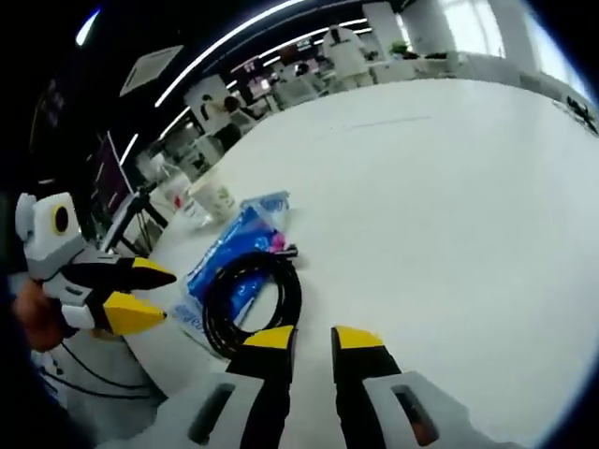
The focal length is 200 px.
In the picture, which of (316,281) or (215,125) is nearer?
(316,281)

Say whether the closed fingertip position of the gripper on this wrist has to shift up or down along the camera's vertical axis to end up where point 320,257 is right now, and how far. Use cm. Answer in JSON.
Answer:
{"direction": "up", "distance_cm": 3.0}

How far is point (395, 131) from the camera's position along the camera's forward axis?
1.055 ft

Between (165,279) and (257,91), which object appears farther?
(257,91)

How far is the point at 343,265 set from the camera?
0.185 metres

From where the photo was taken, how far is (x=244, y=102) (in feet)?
9.798

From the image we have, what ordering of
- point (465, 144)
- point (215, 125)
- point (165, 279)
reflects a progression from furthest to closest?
point (215, 125), point (465, 144), point (165, 279)

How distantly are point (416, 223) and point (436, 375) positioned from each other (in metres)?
0.143

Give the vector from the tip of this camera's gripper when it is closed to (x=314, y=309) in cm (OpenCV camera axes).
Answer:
(-0.6, 1.2, 4.0)

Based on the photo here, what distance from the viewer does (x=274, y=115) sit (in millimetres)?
985

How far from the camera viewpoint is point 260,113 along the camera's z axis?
8.351 feet

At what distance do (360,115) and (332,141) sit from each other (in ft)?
0.531

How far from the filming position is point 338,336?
9.4 cm

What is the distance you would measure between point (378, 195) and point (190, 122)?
5027 mm

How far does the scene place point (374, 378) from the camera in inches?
2.26

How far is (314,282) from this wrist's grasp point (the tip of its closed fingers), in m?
0.059

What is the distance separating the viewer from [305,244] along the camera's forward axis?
0.732 feet

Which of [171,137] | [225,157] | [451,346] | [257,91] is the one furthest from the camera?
[171,137]

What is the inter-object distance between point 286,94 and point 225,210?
110.92 inches

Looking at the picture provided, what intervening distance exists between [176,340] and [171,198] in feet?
0.836

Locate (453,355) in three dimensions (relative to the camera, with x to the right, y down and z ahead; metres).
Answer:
(0.103, 0.087, 0.091)

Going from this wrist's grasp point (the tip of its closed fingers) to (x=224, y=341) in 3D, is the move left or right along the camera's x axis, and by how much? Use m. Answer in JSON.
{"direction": "left", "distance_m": 0.090}

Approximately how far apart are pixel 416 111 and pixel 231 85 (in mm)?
4309

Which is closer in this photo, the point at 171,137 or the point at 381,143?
the point at 381,143

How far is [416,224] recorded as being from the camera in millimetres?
179

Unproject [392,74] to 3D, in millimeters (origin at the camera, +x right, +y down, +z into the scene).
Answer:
(1250, -2351, 2017)

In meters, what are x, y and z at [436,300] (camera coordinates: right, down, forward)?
(0.101, 0.053, 0.125)
